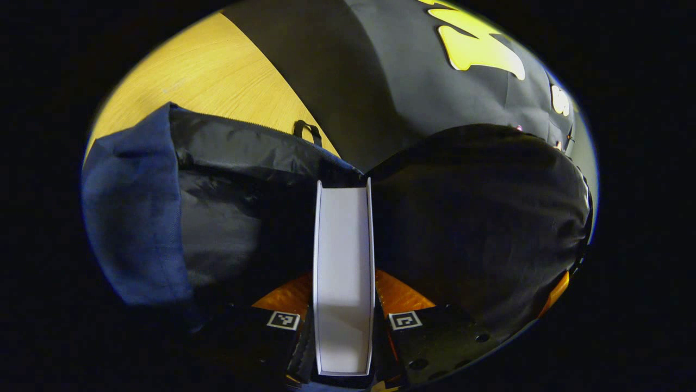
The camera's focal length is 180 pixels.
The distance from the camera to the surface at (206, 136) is 75mm.
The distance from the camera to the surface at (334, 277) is 101mm.
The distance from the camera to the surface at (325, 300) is 92mm.
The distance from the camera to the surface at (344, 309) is 89mm.
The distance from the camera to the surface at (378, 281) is 114mm.
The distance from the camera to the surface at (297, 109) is 290mm.
